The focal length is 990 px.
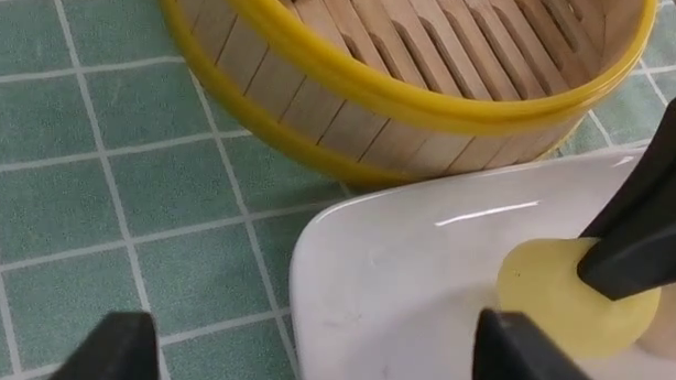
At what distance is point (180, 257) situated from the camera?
0.381 meters

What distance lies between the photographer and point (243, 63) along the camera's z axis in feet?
1.287

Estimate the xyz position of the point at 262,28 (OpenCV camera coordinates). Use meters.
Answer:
(-0.028, -0.061, 0.372)

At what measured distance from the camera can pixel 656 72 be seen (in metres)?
0.532

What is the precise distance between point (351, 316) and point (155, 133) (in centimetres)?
10.8

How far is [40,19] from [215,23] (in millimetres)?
79

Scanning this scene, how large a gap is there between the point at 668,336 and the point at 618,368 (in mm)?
25

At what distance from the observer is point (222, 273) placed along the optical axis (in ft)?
1.260

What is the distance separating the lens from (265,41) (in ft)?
1.227

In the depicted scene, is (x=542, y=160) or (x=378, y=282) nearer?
(x=378, y=282)

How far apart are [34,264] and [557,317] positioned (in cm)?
19.3

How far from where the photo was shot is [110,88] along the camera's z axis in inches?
15.96

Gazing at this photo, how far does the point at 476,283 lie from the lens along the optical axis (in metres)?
0.417

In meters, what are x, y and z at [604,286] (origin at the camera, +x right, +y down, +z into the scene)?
(0.098, 0.035, 0.376)

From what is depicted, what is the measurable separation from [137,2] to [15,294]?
0.147 m

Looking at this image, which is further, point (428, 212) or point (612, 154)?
point (612, 154)

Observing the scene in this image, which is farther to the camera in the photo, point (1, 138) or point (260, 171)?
point (260, 171)

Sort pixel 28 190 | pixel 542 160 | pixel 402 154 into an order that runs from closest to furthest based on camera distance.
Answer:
pixel 28 190 < pixel 402 154 < pixel 542 160

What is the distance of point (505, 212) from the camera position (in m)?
0.439

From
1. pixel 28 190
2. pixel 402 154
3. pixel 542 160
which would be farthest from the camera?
pixel 542 160

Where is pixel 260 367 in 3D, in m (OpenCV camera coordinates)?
(-0.029, 0.065, 0.372)

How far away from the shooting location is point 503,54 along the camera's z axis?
45.9cm

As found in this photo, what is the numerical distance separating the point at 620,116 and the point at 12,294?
1.012ft
